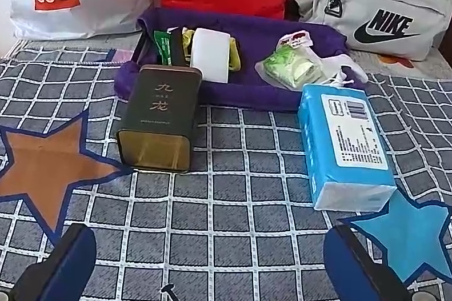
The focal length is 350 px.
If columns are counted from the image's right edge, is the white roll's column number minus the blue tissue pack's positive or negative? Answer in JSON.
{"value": "positive"}

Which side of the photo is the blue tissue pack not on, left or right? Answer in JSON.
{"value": "left"}

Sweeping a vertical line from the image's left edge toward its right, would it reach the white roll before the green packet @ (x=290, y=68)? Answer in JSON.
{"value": "yes"}

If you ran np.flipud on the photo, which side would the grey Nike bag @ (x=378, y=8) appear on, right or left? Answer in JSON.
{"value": "right"}

